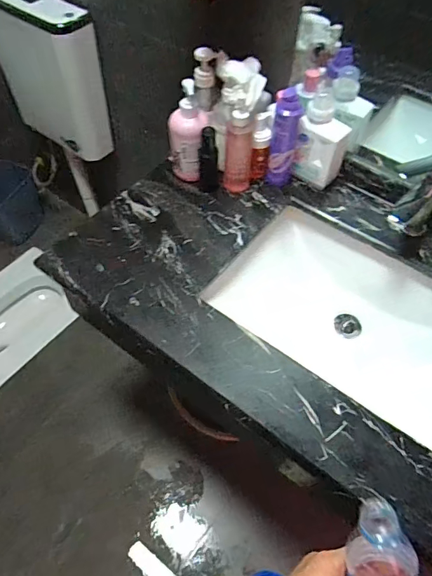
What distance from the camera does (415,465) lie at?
22.04 inches

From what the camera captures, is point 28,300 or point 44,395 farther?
point 28,300

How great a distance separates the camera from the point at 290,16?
74.3 centimetres

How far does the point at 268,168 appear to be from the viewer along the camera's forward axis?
2.716ft

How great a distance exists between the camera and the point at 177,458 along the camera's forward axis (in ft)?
4.070

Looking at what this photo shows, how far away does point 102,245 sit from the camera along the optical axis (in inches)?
30.06

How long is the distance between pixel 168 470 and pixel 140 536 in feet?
0.576

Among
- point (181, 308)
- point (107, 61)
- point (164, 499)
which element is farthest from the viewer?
point (164, 499)

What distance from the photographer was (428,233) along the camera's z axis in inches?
29.02

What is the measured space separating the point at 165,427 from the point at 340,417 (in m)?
0.801

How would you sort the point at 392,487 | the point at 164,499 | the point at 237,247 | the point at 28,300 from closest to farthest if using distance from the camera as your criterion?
the point at 392,487
the point at 237,247
the point at 164,499
the point at 28,300

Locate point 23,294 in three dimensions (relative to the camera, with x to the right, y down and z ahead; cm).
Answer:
(-70.9, 2.2, 158.7)

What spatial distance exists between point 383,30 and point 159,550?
4.598 feet

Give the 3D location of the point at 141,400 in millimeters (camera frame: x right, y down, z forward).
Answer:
(-228, 343, 1319)

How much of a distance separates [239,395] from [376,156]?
1.919 ft

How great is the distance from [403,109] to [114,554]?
1.331 metres

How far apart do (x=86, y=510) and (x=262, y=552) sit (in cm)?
47.2

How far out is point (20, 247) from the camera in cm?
163.6

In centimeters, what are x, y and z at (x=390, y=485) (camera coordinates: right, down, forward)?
(22.0, 24.9, 54.5)

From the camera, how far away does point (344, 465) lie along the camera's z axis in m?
0.558

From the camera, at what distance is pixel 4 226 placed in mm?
1591

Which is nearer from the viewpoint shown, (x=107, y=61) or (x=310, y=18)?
(x=310, y=18)

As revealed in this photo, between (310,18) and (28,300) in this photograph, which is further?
(28,300)
